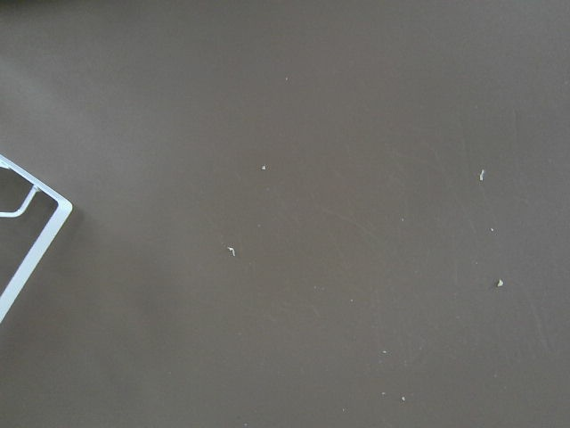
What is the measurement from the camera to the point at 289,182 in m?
0.274

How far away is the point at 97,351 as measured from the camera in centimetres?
27.9

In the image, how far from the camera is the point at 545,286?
24.8cm

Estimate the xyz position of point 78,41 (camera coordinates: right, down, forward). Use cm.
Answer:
(-15.1, -12.8, 30.3)

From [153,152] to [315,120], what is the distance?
4.48 inches

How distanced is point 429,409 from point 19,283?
0.286 metres

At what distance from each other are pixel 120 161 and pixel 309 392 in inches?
7.87

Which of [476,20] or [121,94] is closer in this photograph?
[476,20]

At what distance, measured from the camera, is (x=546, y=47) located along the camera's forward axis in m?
0.261

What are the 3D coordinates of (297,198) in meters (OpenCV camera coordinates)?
(0.008, -0.012, 0.272)

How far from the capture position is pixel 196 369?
0.885ft

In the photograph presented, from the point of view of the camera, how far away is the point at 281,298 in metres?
0.267

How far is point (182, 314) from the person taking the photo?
0.274 m

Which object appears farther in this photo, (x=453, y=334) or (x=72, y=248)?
(x=72, y=248)

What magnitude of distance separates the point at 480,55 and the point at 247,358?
246mm

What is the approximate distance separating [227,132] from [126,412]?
19.8 cm

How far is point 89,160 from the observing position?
29.3cm

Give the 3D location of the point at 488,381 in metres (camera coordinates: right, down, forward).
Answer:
(0.122, 0.099, 0.248)

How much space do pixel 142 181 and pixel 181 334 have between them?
0.107 m

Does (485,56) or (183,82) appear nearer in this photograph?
(485,56)

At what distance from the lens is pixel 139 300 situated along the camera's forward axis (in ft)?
0.915
